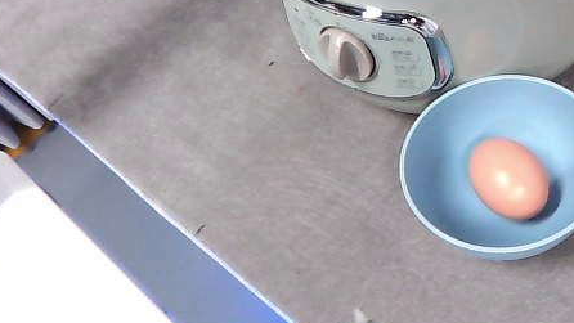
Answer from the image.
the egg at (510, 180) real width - 5.8cm
